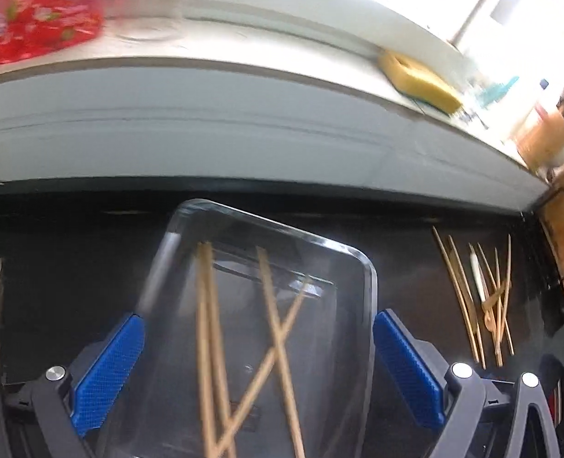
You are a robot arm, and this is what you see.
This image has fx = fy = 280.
Tell me the distance from the viewpoint to the point at (267, 228). Report lengths in centimetres. A rough figure will do. Digits only. Answer: 27
Between the point at (267, 228) and the point at (131, 89), what's the distance? Report lengths in centimetres. A rough figure will do. Digits only. Answer: 18
Report the point-to-point distance between the point at (441, 229) and the point at (247, 441). Report lengths in centimetres. A rough figure will do. Digits only. Answer: 45
Judging by depth only, is the point at (247, 441) nearer to the viewer than the point at (356, 388)? (yes/no) Answer: Yes
Depth of the point at (121, 148) from the viewer? Report lengths in centimetres. A rough figure will do. Digits only. Answer: 22
